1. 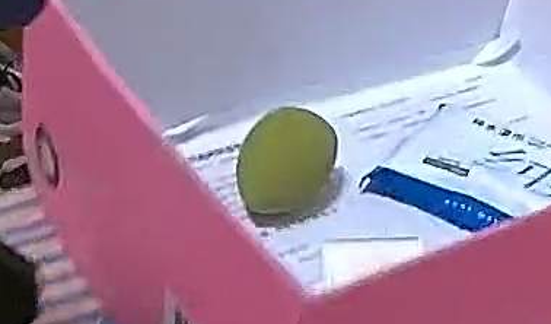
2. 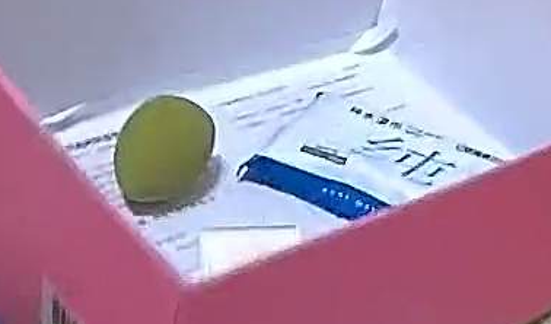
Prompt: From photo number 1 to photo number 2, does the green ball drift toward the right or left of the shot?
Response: left

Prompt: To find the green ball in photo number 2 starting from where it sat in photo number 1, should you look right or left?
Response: left

